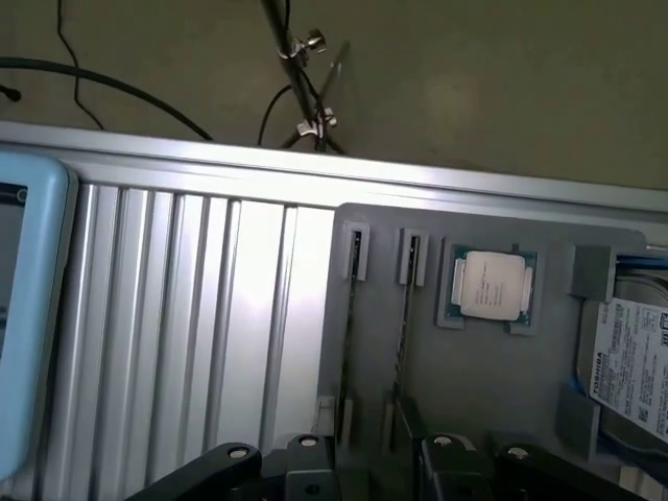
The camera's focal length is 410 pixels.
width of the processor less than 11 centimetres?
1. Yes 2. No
1
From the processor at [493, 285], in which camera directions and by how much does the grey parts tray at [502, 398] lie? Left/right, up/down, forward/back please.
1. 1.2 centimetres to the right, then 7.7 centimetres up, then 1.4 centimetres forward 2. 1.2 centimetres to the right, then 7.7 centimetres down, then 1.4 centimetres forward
2
